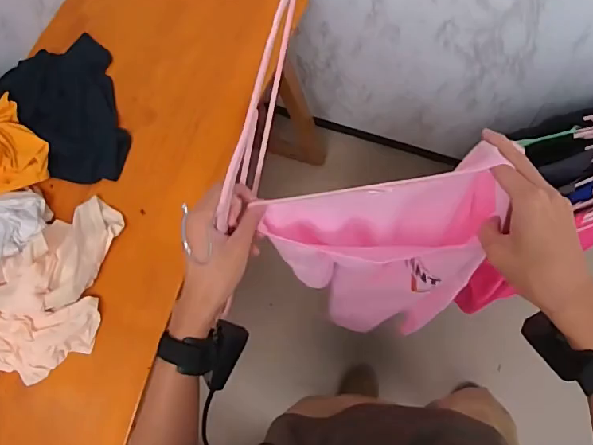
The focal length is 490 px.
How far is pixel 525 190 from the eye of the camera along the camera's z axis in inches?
13.11

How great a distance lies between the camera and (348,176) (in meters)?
1.648

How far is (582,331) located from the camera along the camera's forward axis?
1.016 feet

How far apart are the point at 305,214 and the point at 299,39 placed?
33.40 inches

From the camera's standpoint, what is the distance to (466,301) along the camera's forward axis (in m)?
1.265

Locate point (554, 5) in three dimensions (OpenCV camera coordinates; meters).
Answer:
(0.482, -0.401, 0.764)

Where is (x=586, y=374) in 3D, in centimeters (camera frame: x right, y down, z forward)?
(20.5, 12.1, 30.2)

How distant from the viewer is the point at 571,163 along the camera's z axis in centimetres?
78.1

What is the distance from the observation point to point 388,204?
48.0 cm

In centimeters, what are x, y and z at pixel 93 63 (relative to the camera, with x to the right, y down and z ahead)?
(-42.6, -30.7, 91.0)

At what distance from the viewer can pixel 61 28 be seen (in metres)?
0.931

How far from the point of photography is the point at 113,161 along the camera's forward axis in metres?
0.823

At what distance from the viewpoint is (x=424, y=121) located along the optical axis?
1.354 metres

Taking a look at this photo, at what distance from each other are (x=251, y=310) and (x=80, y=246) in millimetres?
857

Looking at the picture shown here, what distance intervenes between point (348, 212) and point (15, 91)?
74.5 cm
